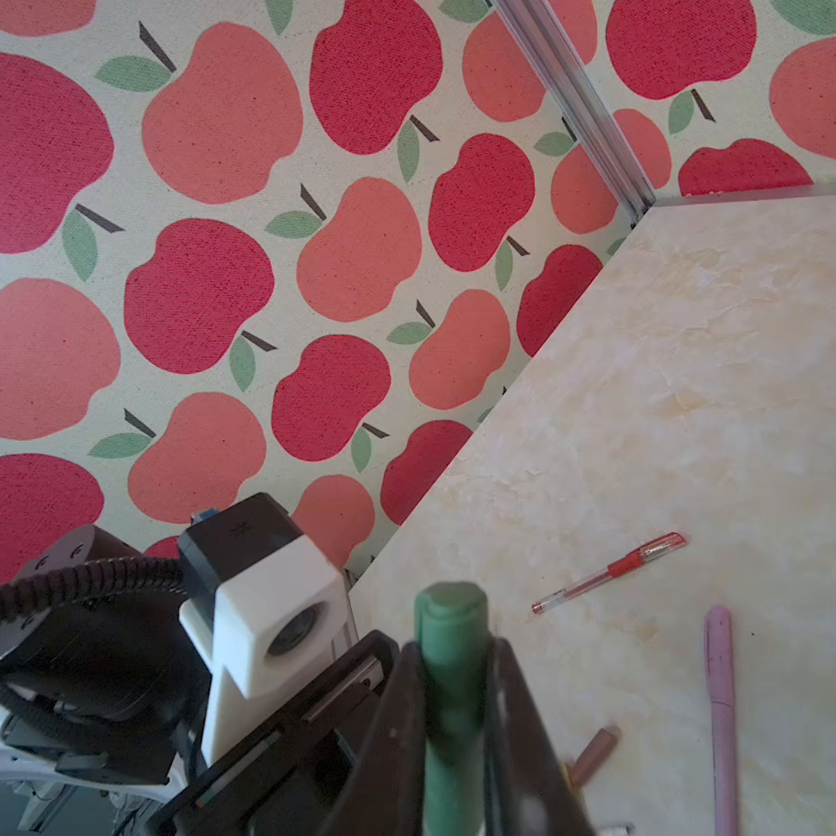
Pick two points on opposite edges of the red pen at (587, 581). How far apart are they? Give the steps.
Actual size: about 15.3 cm
Opposite edges: (531, 608), (684, 535)
Size in the image = sqrt((684 - 531)^2 + (608 - 535)^2) = 170 px
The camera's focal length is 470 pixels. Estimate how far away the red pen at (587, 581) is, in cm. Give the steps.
Depth = focal length * actual size / size in the image = 470 * 15.3 / 170 = 42.3 cm
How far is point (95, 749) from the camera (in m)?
0.216
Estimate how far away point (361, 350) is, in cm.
66.6
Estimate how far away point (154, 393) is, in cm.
58.5
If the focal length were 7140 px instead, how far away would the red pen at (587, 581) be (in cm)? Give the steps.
Depth = focal length * actual size / size in the image = 7140 * 15.3 / 170 = 642.6 cm
